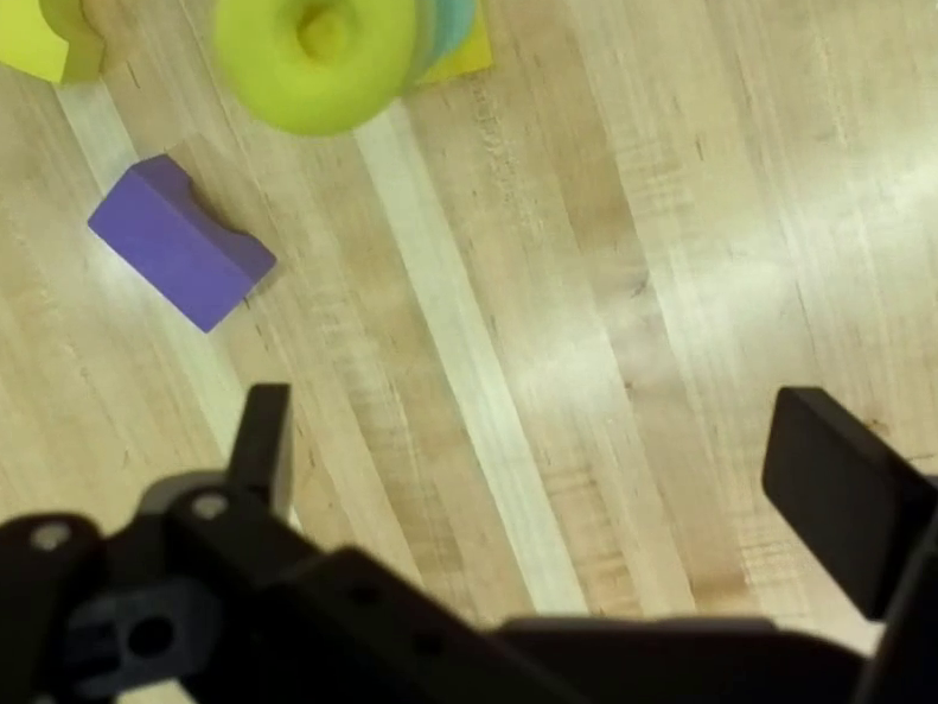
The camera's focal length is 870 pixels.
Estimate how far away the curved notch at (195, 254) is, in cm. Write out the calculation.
Actual size ≈ 7.6 cm
Endpoints: (117, 181), (244, 299)
Size in pixels = √((244 − 117)² + (299 − 181)²) = 173 px
Distance from the camera = focal length × actual size ÷ size in pixels = 870 × 7.6 ÷ 173 = 38.2 cm
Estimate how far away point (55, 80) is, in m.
0.38
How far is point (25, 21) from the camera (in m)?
0.37
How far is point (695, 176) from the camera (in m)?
0.38
